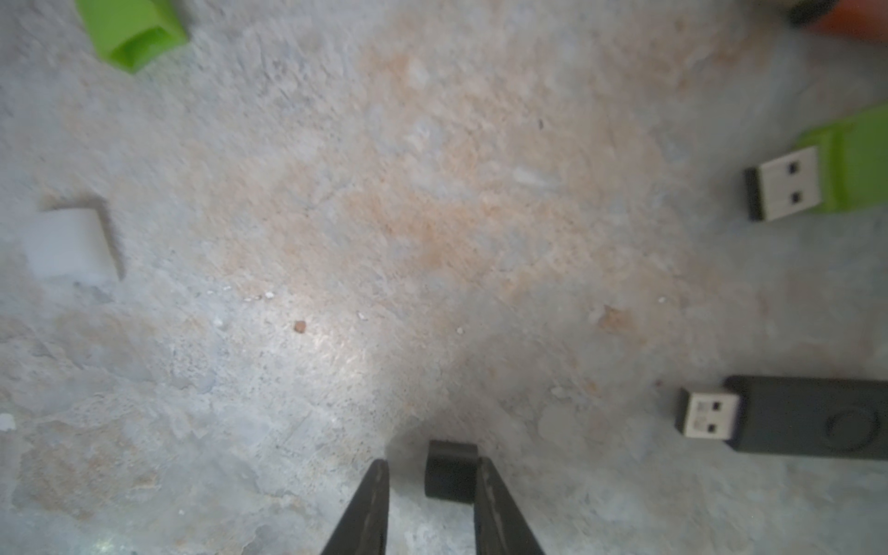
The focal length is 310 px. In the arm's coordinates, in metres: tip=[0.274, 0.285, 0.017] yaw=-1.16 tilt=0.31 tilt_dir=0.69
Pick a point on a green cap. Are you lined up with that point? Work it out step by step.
Green cap: at (134, 29)
Going straight down, the gripper lands at: (432, 472)
Offset right in the picture ≈ -0.067 m
Offset up in the picture ≈ 0.109 m
Picture right, in the arm's axes = (cos(yaw), sin(yaw)) = (cos(-1.16), sin(-1.16)) = (0.399, -0.917)
Picture up, in the arm's axes = (-sin(yaw), cos(yaw)) = (0.917, 0.399)
Move = offset right * picture right + offset up * picture up = -0.067 * (0.399, -0.917) + 0.109 * (0.917, 0.399) = (0.073, 0.105) m
Target = tip + move = (0.274, 0.285) + (0.073, 0.105) = (0.347, 0.390) m
Length of the move = sqrt(0.073^2 + 0.105^2) = 0.128 m
Lined up (within 0.02 m)? 0.128 >= 0.02, so no
